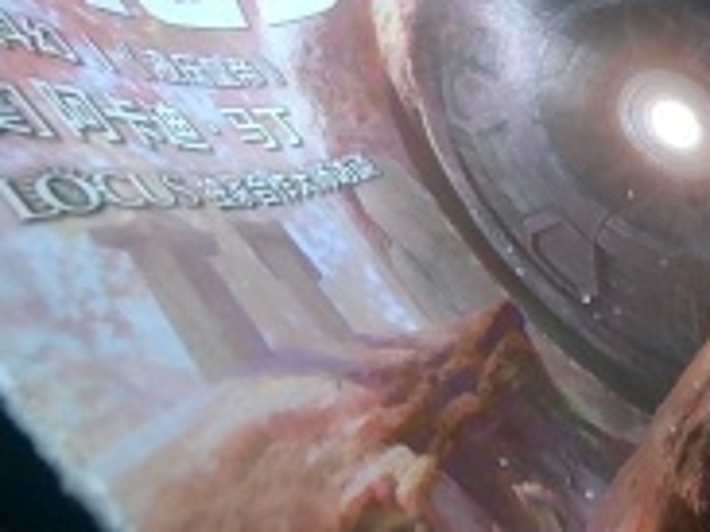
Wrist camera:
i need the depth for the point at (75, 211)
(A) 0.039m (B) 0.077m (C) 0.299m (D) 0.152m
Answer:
B
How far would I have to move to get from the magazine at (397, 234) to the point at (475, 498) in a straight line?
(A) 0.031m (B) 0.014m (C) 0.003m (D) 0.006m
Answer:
A
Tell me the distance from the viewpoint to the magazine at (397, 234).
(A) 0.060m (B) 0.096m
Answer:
B
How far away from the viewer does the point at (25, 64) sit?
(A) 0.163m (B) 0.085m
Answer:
B
